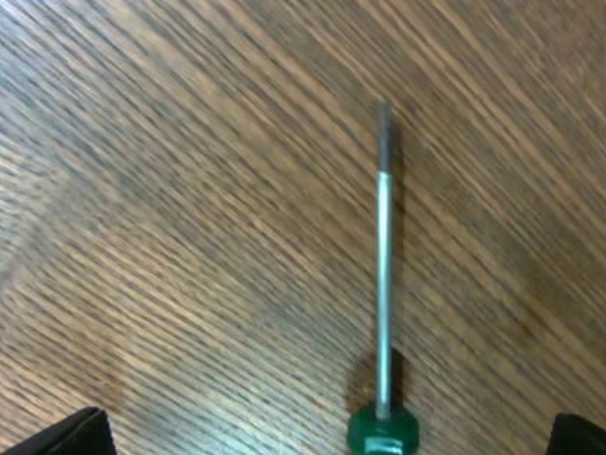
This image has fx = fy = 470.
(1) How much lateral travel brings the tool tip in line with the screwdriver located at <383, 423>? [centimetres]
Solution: right 1.2
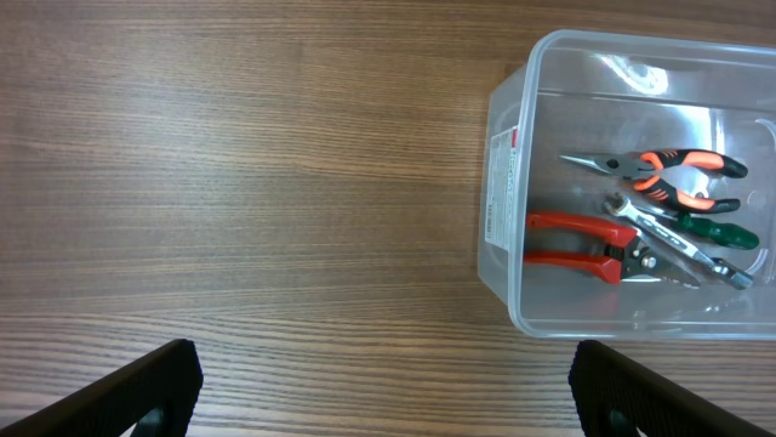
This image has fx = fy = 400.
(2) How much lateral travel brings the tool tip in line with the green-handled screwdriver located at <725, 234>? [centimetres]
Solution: right 29.7
